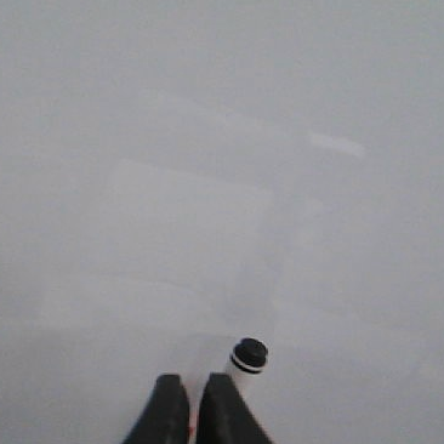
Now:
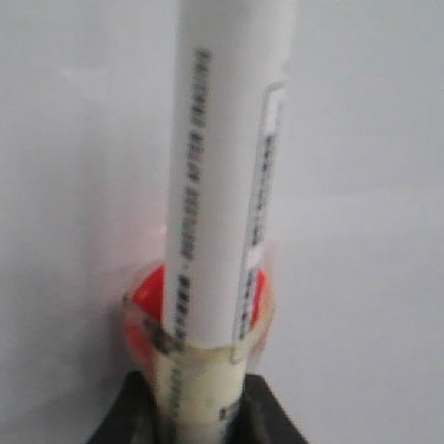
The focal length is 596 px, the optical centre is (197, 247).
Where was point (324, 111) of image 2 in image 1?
[287, 396]
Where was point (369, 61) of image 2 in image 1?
[308, 383]
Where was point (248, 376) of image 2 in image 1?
on the gripper
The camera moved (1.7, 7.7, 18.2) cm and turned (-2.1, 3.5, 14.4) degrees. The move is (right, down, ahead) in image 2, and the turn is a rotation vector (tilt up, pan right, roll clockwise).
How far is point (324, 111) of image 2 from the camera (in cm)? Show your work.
Match in image 1: (287, 396)
Lens distortion: small
Without the rotation = (287, 396) rotated by (2.1, -3.5, -14.4) degrees = (281, 350)
Disparity in y = 350 - 111 = 239 px
Pixels from centre = 350 - 247 = 103 px
Depth = (focal length × move down - pixels from centre × move ahead) / disparity = (596 × 7.7 - 103 × 18.2) / 239 = (4589.2 - 1874.6) / 239 = 2714.6 / 239 = 11.4 cm
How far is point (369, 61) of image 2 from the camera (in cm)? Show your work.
Match in image 1: (308, 383)
Lens distortion: small
Without the rotation = (308, 383) rotated by (2.1, -3.5, -14.4) degrees = (297, 332)
Disparity in y = 332 - 61 = 271 px
Pixels from centre = 332 - 247 = 85 px
Depth = (focal length × move down - pixels from centre × move ahead) / disparity = (596 × 7.7 - 85 × 18.2) / 271 = (4589.2 - 1547) / 271 = 3042.2 / 271 = 11.2 cm
